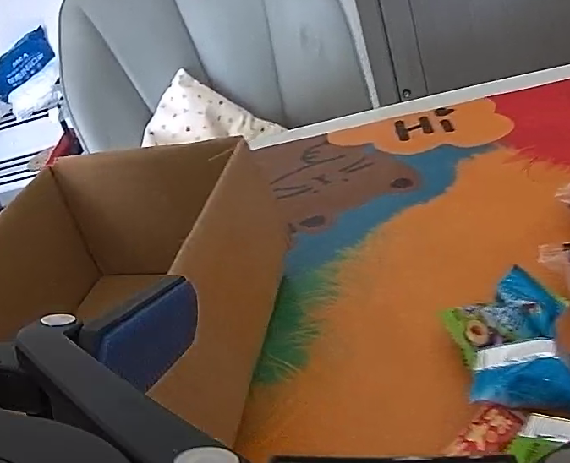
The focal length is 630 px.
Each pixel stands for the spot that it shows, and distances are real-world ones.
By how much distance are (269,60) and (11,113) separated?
4.672 feet

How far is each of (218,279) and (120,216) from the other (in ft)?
0.478

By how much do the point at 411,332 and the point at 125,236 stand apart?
0.206 metres

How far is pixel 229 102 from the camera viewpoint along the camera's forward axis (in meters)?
0.958

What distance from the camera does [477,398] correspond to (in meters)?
0.252

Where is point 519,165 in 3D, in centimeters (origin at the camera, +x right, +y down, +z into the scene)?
(17.1, -4.6, 43.7)

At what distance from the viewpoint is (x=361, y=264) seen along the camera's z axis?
1.315 ft

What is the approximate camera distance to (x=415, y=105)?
1.872 feet

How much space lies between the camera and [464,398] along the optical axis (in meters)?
0.289

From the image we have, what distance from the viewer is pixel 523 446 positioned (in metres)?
0.229

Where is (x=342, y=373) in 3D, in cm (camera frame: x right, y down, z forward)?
(2.8, 7.6, 32.9)

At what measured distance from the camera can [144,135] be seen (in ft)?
2.971

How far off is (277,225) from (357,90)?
0.649 m

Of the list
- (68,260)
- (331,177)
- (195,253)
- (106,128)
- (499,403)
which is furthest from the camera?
(106,128)

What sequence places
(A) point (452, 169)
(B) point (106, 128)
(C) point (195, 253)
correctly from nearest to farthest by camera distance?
(C) point (195, 253) < (A) point (452, 169) < (B) point (106, 128)

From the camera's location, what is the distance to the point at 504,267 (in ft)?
1.168

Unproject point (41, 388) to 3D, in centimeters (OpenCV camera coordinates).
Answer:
(-3.6, 2.4, 8.6)

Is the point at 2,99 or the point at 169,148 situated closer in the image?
the point at 169,148

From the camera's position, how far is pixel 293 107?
101.7cm

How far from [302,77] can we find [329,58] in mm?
55

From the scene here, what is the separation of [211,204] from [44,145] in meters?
2.054

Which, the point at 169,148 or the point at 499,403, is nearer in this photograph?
the point at 499,403

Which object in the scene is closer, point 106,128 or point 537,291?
point 537,291
